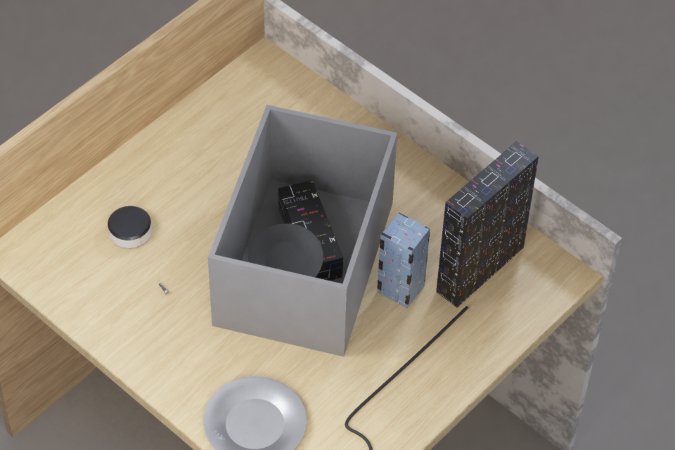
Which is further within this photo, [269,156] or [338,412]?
[269,156]

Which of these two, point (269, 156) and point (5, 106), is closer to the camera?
point (269, 156)

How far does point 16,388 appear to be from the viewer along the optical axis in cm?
404.9

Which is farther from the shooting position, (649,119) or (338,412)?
(649,119)

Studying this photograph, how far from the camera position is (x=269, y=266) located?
3548mm

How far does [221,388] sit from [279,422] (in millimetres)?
127

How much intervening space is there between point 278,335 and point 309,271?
0.136m

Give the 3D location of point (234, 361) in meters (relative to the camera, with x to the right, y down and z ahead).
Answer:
(-0.193, 0.257, 3.496)

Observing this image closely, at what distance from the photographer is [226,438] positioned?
3386 mm

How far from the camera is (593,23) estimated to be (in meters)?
4.964

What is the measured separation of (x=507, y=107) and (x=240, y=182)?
146.0 centimetres

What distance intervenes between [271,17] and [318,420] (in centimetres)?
95.2

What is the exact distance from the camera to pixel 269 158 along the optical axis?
3690 millimetres

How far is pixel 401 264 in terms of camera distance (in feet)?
11.414

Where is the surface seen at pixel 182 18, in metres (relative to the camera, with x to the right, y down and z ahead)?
(-0.310, -0.413, 3.725)

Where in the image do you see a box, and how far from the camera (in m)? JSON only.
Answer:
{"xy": [486, 223], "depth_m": 3.438}

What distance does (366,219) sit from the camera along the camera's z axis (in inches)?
134.94

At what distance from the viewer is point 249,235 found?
366.6 cm
